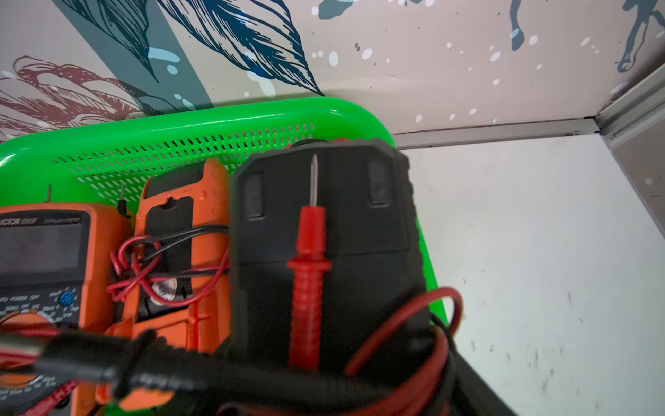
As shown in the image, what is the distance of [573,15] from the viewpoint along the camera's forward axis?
254 millimetres

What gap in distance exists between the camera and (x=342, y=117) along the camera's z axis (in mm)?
214

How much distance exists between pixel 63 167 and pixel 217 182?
15.9cm

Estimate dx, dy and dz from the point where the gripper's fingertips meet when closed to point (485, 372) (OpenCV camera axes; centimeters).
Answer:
(14.4, 9.7, 12.7)

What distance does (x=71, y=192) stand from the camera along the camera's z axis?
0.784 ft

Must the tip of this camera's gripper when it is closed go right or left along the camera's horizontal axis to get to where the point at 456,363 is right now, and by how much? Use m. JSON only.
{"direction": "right", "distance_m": 0.035}

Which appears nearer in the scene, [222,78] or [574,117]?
[222,78]

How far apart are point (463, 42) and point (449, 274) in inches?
9.69

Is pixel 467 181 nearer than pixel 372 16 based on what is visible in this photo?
No

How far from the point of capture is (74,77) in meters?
0.252

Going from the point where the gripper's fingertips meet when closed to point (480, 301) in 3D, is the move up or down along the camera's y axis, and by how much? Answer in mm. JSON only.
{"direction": "down", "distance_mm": 43}

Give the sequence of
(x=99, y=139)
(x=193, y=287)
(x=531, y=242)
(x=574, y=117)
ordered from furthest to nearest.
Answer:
(x=574, y=117), (x=531, y=242), (x=99, y=139), (x=193, y=287)

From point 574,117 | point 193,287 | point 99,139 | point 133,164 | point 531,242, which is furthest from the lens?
point 574,117

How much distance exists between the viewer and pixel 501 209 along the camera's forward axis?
0.283 meters

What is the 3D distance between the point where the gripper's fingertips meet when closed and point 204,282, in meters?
0.114

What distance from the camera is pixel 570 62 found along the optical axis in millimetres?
299

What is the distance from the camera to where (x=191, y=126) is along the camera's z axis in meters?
0.210

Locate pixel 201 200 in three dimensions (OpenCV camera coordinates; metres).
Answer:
(-0.108, -0.004, 0.189)

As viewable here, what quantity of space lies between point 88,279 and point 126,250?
0.028 m

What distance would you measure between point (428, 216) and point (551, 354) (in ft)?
0.546

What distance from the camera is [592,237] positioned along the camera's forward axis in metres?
0.270

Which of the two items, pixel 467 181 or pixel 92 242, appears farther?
pixel 467 181

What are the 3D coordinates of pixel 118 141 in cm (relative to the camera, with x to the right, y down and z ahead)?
(-19.5, -5.4, 21.0)

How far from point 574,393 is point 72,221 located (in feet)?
1.462

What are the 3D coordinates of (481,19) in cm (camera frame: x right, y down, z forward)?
(15.8, -18.6, 24.9)

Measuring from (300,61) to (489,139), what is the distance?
285 millimetres

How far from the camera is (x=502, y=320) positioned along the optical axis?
0.782 feet
